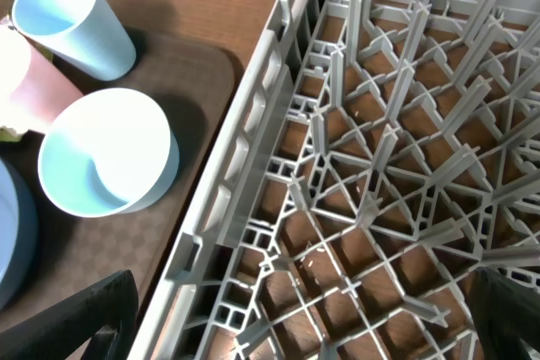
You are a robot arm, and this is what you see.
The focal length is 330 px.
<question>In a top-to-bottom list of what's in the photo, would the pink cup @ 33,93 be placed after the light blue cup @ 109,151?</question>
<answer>no</answer>
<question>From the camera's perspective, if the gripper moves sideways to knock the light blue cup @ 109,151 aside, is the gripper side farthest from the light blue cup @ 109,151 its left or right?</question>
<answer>right</answer>
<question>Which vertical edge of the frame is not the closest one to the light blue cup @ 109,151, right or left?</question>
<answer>right</answer>
